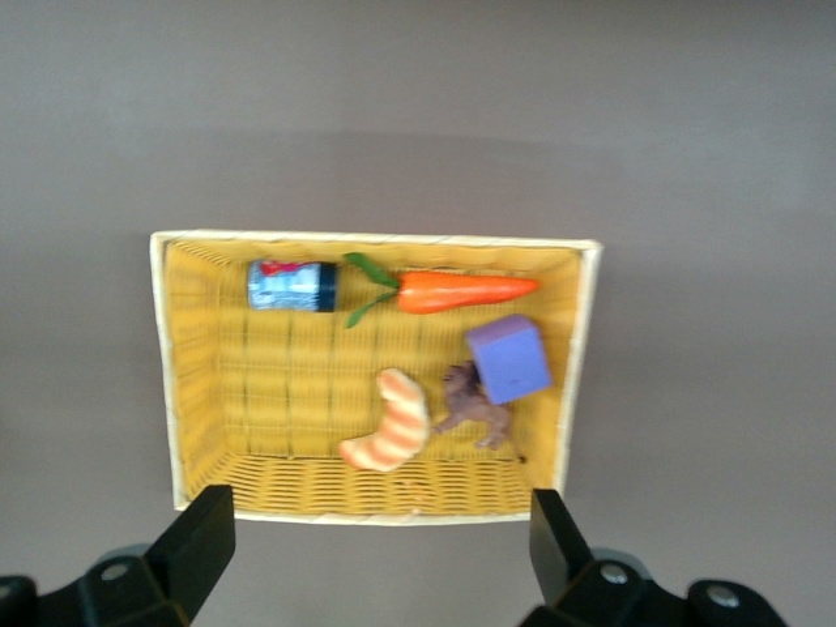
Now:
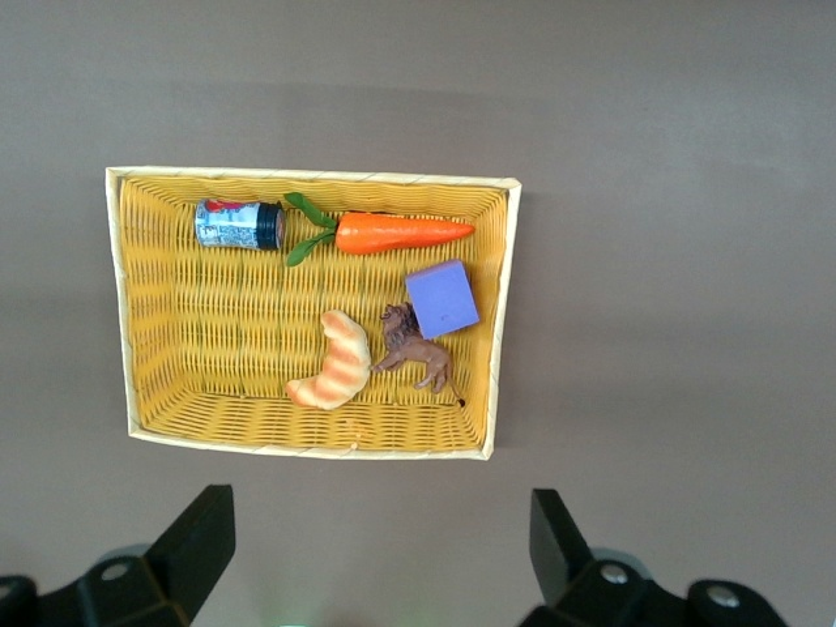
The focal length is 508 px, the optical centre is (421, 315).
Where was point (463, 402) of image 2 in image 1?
[524, 459]
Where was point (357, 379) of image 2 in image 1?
[417, 442]
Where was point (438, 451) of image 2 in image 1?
[503, 513]
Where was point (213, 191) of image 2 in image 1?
[266, 252]
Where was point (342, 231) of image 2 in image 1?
[405, 292]
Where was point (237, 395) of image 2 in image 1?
[284, 456]
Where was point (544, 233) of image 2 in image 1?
[608, 285]
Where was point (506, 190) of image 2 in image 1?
[585, 250]
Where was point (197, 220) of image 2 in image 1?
[252, 284]
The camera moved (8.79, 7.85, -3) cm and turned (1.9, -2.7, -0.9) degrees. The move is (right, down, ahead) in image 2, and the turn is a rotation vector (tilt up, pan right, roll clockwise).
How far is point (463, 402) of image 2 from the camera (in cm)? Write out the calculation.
In image 1: (524, 459)
Lens distortion: small
Corrected for the turn = (524, 459) rotated by (-1.9, 2.7, 0.9) degrees = (548, 481)
Disparity in x = 548 - 463 = 85 px
Pixels from centre = 548 - 421 = 127 px
Depth = (focal length * move right - pixels from centre * move ahead) / disparity = (508 * 8.79 - 127 * (-3)) / 85 = (4465.32 - (-381)) / 85 = 4846.32 / 85 = 57.0 cm
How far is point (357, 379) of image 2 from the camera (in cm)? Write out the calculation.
In image 1: (417, 442)
Lens distortion: small
Corrected for the turn = (417, 442) rotated by (-1.9, 2.7, 0.9) degrees = (439, 460)
Disparity in x = 439 - 357 = 82 px
Pixels from centre = 439 - 421 = 18 px
Depth = (focal length * move right - pixels from centre * move ahead) / disparity = (508 * 8.79 - 18 * (-3)) / 82 = (4465.32 - (-54)) / 82 = 4519.32 / 82 = 55.1 cm
